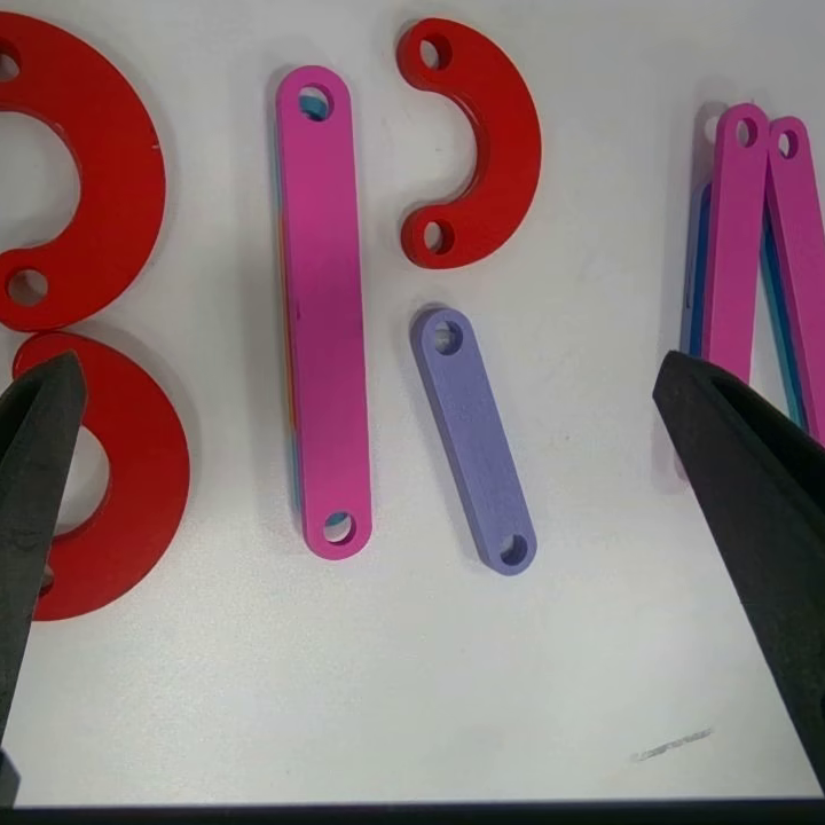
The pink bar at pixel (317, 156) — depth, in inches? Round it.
About 8 inches.
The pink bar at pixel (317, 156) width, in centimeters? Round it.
Just about 2 centimeters.
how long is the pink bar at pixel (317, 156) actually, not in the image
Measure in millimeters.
About 132 millimeters.
